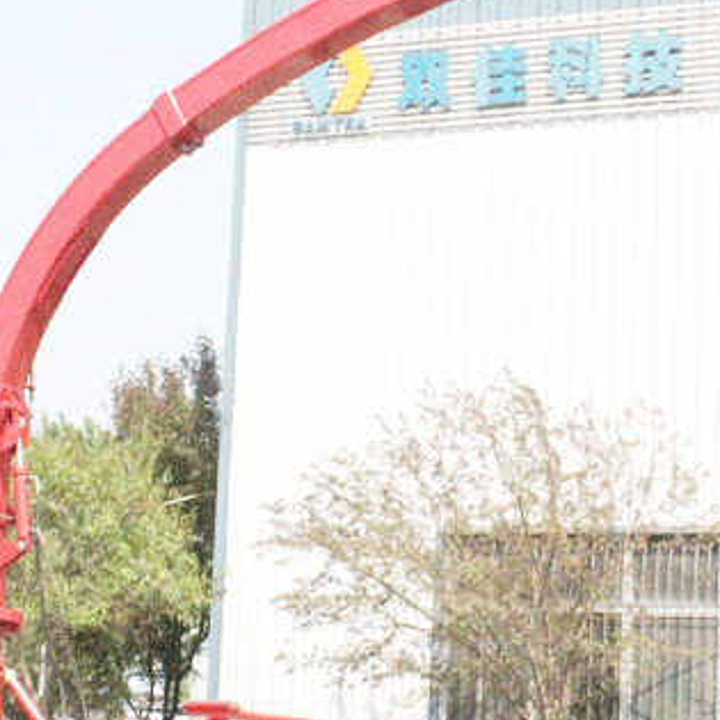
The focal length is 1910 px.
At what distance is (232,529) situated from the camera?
18855mm

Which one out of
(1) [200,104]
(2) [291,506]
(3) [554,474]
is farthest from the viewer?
(2) [291,506]

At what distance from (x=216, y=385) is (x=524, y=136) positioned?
10690 millimetres

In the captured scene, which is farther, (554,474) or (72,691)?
(72,691)

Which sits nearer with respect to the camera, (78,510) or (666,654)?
(666,654)

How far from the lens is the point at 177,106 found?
23.7ft

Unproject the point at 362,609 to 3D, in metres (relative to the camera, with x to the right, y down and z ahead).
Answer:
(0.02, 2.09, 16.05)

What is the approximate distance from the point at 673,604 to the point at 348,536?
3169 millimetres

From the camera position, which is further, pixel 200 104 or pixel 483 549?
pixel 483 549

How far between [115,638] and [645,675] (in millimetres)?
6273

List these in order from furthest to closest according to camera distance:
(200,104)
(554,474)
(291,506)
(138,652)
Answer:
(138,652), (291,506), (554,474), (200,104)

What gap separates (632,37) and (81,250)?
11.9 metres

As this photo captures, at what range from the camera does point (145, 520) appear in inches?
814

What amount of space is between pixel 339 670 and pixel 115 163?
10.9 meters

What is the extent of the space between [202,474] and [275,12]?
879cm

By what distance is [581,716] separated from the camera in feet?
56.0

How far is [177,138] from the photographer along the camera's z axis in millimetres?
7200

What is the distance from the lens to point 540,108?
18629 millimetres

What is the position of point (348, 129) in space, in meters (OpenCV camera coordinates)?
(-0.12, -2.33, 19.29)

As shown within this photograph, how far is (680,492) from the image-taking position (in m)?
16.7

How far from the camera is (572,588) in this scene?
1508cm

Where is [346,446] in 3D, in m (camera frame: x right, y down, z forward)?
(-0.13, 0.84, 18.44)

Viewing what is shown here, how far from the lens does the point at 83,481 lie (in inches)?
803
